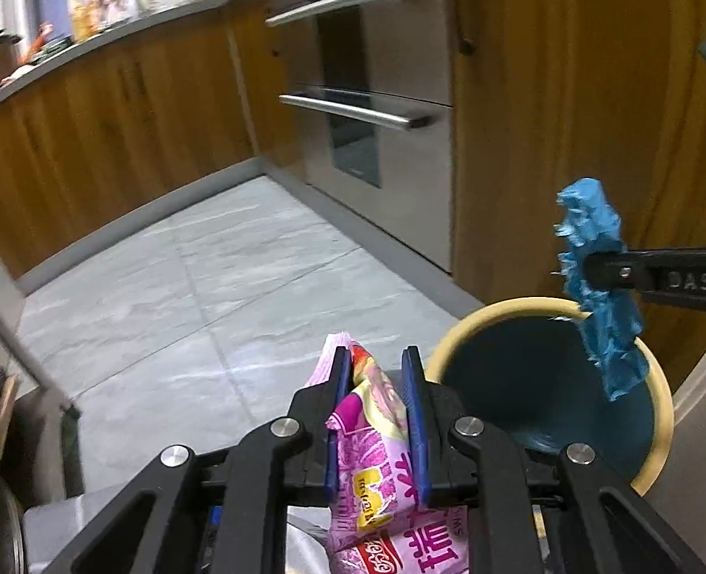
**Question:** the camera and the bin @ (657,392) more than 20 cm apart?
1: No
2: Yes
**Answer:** 2

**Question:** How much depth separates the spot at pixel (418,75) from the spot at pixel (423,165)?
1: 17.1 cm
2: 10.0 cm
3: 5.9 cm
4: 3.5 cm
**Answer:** 2

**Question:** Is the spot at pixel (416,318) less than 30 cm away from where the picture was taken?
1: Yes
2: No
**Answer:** 2

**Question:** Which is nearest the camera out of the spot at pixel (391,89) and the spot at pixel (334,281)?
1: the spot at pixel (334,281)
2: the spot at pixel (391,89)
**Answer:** 2

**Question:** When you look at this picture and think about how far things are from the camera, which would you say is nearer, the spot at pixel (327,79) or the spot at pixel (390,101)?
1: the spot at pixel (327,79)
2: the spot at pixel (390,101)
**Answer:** 2

